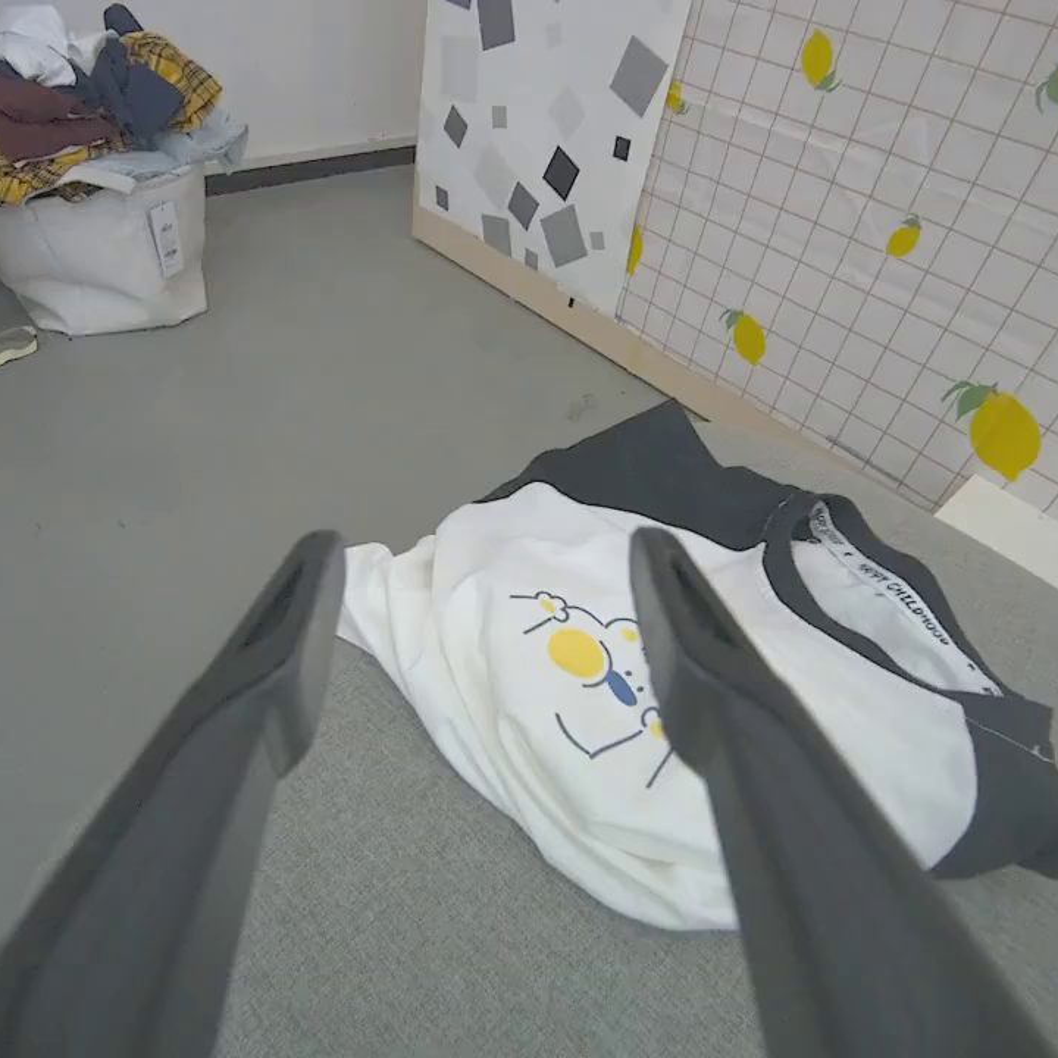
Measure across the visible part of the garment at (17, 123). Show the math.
Physical size ≈ 9.6 cm
Endpoints: (4, 155), (35, 83)
Size in the image = √((35 − 4)² + (155 − 83)²) = 78 px
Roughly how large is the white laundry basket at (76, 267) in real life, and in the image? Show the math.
Physical size ≈ 29.6 cm
Endpoints: (4, 282), (203, 241)
Size in the image = √((203 − 4)² + (282 − 241)²) = 203 px
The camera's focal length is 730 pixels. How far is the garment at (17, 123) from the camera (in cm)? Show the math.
Distance = focal length × physical size / size in the image = 730 × 9.6 / 78 = 89.8 cm
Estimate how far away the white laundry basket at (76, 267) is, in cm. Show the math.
Distance = focal length × physical size / size in the image = 730 × 29.6 / 203 = 106.4 cm
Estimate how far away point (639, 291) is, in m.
1.110
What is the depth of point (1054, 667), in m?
0.356
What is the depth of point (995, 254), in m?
0.743
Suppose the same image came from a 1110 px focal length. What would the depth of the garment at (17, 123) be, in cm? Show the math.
Distance = focal length × physical size / size in the image = 1110 × 9.6 / 78 = 136.6 cm
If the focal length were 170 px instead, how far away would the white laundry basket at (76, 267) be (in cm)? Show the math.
Distance = focal length × physical size / size in the image = 170 × 29.6 / 203 = 24.8 cm
